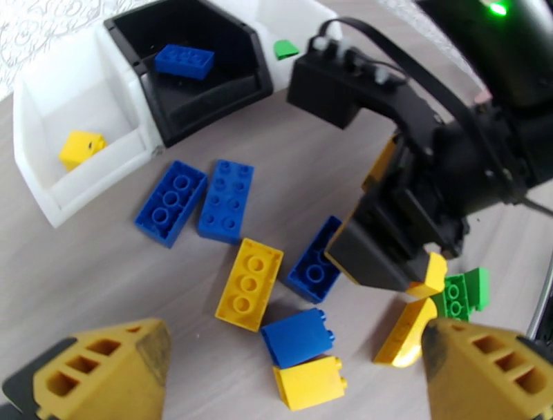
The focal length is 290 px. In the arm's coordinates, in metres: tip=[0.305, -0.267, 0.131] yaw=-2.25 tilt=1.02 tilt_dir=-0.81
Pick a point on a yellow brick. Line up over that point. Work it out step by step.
Yellow brick: at (252, 278)
Spot straight below the gripper: (255, 347)
Offset right in the image ≈ -0.006 m
Offset up in the image ≈ 0.052 m
Image right, in the arm's axes = (cos(yaw), sin(yaw)) = (cos(-2.25), sin(-2.25)) = (-0.628, -0.778)
Image up, in the arm's axes = (-sin(yaw), cos(yaw)) = (0.778, -0.628)
Move = offset right × image right + offset up × image up = -0.006 × (-0.628, -0.778) + 0.052 × (0.778, -0.628) = (0.044, -0.028) m
Target = tip + move = (0.305, -0.267) + (0.044, -0.028) = (0.349, -0.295) m
Distance to move = √(0.044² + (-0.028)²) = 0.052 m
Lined up before moving (within 0.02 m)? 0.052 ≥ 0.02, so no
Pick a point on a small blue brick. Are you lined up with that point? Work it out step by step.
Small blue brick: at (296, 338)
Spot straight below the gripper: (255, 347)
Offset right in the image ≈ 0.023 m
Offset up in the image ≈ 0.006 m
Image right, in the arm's axes = (cos(yaw), sin(yaw)) = (cos(-2.25), sin(-2.25)) = (-0.628, -0.778)
Image up, in the arm's axes = (-sin(yaw), cos(yaw)) = (0.778, -0.628)
Move = offset right × image right + offset up × image up = 0.023 × (-0.628, -0.778) + 0.006 × (0.778, -0.628) = (-0.010, -0.022) m
Target = tip + move = (0.305, -0.267) + (-0.010, -0.022) = (0.295, -0.289) m
Distance to move = √((-0.010)² + (-0.022)²) = 0.024 m
Lined up (within 0.02 m)? 0.024 ≥ 0.02, so no
